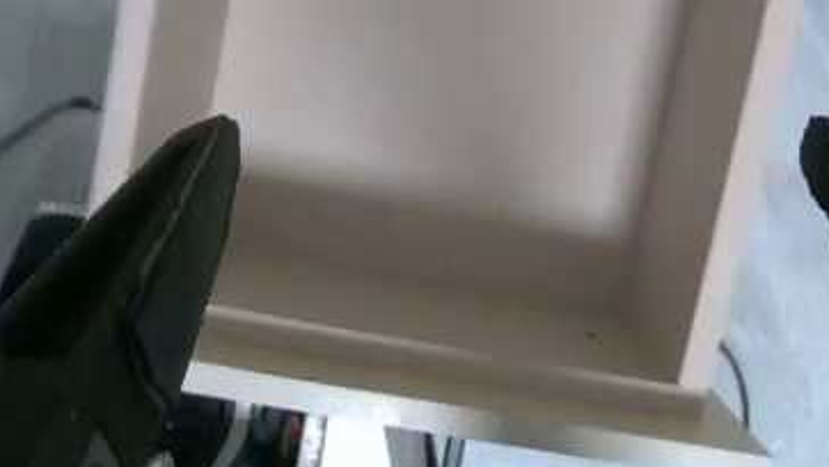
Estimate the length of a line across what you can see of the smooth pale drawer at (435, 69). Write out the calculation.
Physical span ≈ 36.3 cm
Endpoints: (119, 32), (769, 109)
Apparent span = sqrt((769 - 119)^2 + (109 - 32)^2) = 655 px
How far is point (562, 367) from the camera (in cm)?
42.5
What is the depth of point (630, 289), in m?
0.545
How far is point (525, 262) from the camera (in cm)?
56.9
